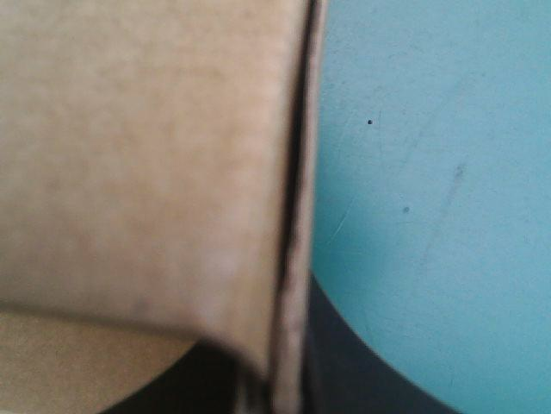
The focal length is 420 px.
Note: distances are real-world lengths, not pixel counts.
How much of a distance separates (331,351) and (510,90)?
0.776ft

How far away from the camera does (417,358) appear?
258mm

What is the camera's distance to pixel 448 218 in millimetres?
258

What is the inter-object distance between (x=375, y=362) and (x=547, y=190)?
0.229 m

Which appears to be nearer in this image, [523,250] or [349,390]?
[349,390]

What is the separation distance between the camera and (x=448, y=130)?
0.259 metres

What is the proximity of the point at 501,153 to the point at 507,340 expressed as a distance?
0.361ft

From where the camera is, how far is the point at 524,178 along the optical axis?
253mm

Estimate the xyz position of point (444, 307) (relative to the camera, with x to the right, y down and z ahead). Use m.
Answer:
(0.102, 0.072, 0.257)

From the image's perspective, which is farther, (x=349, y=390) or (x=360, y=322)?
(x=360, y=322)

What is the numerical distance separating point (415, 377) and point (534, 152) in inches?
5.95

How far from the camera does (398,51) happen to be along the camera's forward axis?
0.265m

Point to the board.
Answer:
[146, 155]

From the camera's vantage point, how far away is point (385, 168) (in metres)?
0.263

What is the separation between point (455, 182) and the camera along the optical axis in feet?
0.846

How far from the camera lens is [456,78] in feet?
0.852

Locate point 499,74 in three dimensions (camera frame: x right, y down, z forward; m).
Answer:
(0.135, -0.067, 0.257)

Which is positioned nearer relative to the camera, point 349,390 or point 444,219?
point 349,390
